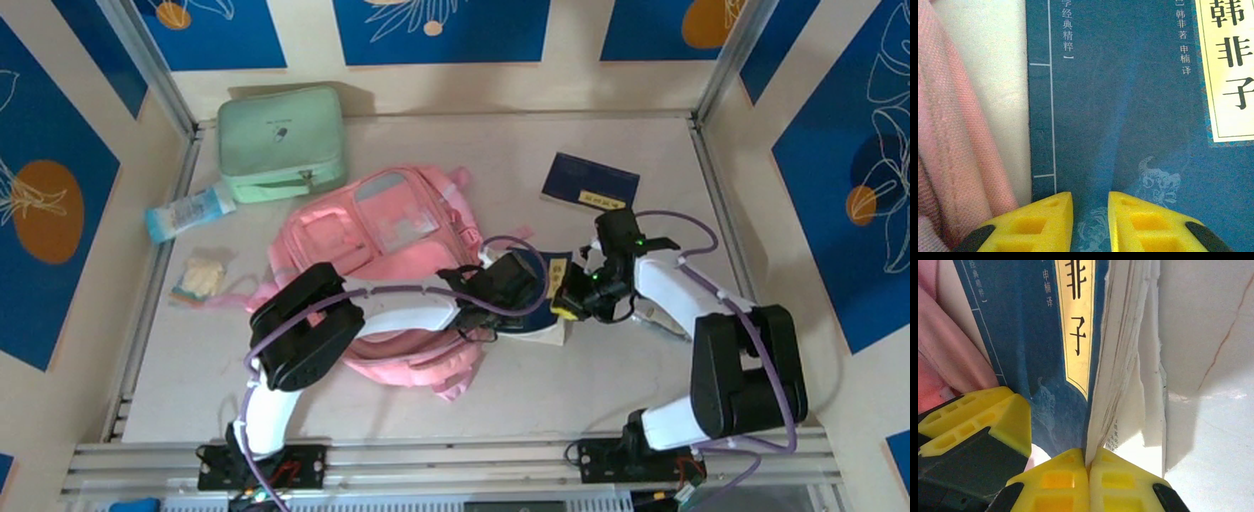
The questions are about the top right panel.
[request] What left/right and up/down correction puts the blue book @ column 1127, row 105 dead ahead of the jaws?
[a] right: 1.8 cm, then up: 3.8 cm
[b] right: 1.8 cm, then down: 3.8 cm
[reply] [a]
[request] Along the gripper's forward direction, how far do the fingertips have left to the blue book @ column 1127, row 105?
[reply] 2.4 cm.
